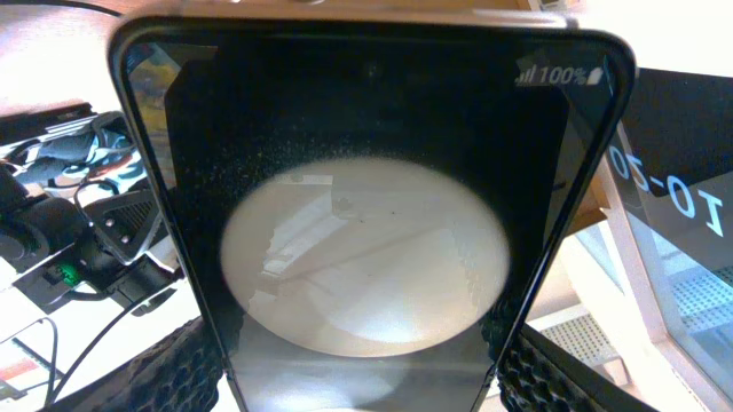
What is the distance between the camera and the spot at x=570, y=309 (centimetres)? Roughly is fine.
236 centimetres.
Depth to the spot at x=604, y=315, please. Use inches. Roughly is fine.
70 inches.
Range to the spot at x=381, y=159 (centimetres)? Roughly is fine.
6 centimetres.
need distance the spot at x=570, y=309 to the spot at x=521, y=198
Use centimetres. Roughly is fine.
271 centimetres.
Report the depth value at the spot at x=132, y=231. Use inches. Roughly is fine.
14 inches.
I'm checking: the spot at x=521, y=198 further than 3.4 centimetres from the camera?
Yes.
